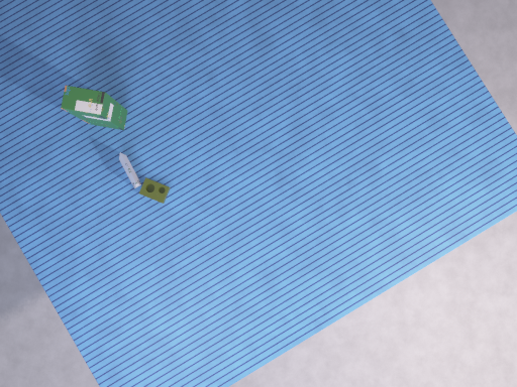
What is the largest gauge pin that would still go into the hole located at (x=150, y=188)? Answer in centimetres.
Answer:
2.1
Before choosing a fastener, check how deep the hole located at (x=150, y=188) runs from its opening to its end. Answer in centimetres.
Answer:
1.4
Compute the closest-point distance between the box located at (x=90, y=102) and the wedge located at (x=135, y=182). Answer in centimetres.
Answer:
6.2
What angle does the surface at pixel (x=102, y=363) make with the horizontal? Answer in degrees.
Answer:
0
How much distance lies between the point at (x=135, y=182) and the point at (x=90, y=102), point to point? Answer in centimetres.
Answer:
21.6
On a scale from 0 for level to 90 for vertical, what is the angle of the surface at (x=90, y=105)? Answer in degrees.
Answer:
0
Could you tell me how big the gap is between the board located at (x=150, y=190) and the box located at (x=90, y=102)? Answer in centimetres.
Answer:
13.2
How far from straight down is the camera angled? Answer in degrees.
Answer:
3
